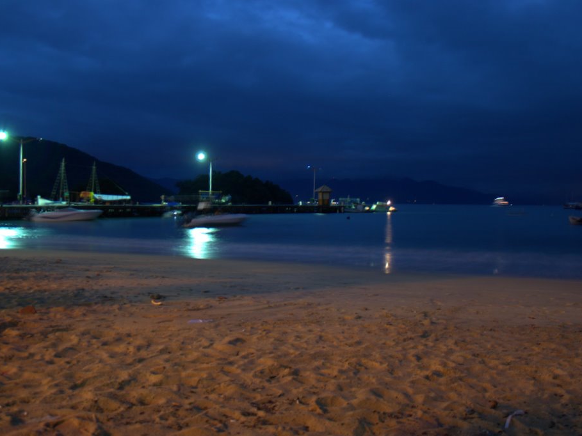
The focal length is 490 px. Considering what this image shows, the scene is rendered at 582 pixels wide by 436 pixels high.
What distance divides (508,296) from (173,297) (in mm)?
7526

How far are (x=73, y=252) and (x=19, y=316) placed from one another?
15173mm

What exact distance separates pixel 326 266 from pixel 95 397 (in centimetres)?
1521

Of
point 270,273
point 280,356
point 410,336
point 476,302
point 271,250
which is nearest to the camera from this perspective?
point 280,356

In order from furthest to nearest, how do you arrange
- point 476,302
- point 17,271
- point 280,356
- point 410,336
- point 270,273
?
point 270,273, point 17,271, point 476,302, point 410,336, point 280,356

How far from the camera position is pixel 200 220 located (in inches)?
1875

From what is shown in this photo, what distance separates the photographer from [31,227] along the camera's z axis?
43260mm

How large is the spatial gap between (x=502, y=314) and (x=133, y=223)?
170 ft

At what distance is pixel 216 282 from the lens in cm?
1229

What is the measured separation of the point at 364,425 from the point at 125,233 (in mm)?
39689

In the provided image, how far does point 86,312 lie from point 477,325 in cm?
616

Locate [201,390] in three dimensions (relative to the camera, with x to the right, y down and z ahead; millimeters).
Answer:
(-818, 1575, 4507)

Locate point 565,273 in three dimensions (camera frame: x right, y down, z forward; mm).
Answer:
(11024, 2231, 19809)

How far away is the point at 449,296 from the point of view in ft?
36.3

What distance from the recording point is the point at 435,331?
23.0 feet

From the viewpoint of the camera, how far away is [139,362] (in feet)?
17.2

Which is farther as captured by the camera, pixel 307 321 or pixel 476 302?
pixel 476 302

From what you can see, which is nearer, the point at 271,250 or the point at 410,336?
the point at 410,336

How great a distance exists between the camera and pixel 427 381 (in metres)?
4.82

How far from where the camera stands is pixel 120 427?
3742 millimetres

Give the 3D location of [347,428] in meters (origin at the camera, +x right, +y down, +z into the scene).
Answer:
(0.44, 1.62, 3.80)

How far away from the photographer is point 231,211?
259 ft

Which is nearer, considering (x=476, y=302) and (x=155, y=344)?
(x=155, y=344)
